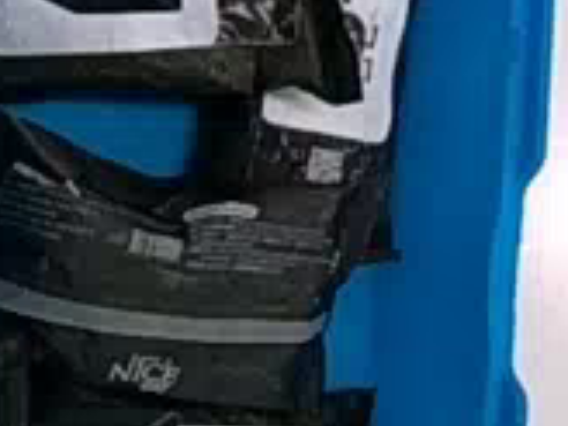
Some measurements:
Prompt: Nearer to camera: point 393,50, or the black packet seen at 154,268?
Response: black packet seen at 154,268

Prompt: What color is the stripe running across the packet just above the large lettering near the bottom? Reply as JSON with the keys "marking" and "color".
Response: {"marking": "stripe", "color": "grey"}

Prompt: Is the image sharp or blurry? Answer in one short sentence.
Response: The image is blurry, so the small print can't be read.

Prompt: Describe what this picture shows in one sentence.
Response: Several dark packets with pale printing and some white areas lie in a blue container, with a pale surface visible at the right.

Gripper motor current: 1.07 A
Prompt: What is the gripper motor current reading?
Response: 1.07 A

